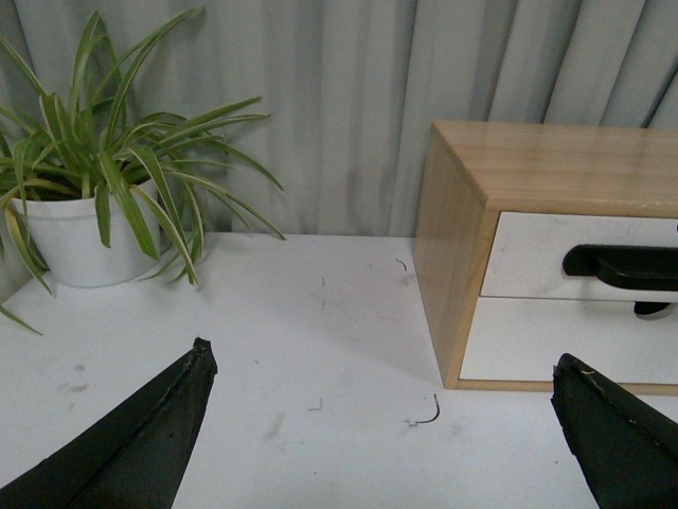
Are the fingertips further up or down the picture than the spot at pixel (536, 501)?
up

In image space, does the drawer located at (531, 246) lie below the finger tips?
no

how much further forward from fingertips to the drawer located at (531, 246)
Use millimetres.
219 millimetres

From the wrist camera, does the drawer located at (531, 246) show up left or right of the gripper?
right

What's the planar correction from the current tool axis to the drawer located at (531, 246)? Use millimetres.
right by 145 millimetres, down by 89 millimetres

